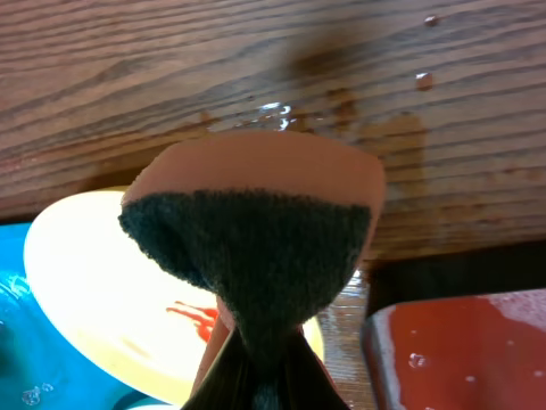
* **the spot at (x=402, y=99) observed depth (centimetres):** 18
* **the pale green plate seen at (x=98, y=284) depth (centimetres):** 24
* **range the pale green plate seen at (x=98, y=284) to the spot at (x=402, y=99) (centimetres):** 22
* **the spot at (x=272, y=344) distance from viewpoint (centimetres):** 7
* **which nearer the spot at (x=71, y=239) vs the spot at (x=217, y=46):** spot at (x=217, y=46)
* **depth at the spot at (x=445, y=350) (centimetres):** 23
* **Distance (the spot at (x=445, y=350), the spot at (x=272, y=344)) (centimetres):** 20
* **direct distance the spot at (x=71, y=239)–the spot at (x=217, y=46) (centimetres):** 14
